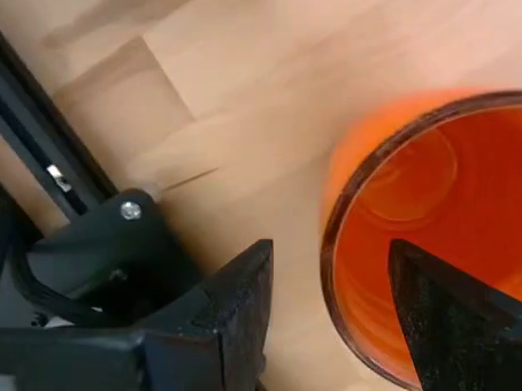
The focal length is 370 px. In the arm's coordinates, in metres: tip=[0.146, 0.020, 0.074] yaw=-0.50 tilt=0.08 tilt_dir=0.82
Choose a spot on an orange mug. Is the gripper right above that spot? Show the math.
Orange mug: at (505, 177)
Where the gripper would land: (311, 177)
Gap right in the picture ≈ 0.082 m
Gap up in the picture ≈ 0.009 m
Picture right, in the arm's axes = (cos(yaw), sin(yaw)) = (cos(-0.50), sin(-0.50)) = (0.878, -0.479)
Picture up, in the arm's axes = (-sin(yaw), cos(yaw)) = (0.479, 0.878)
Move = gap right · picture right + gap up · picture up = 0.082 · (0.878, -0.479) + 0.009 · (0.479, 0.878) = (0.076, -0.031) m
New position = tip + move = (0.146, 0.020) + (0.076, -0.031) = (0.222, -0.011) m
Length of the move = √(0.076² + (-0.031)²) = 0.082 m
Lined up (within 0.02 m)? 0.082 ≥ 0.02, so no
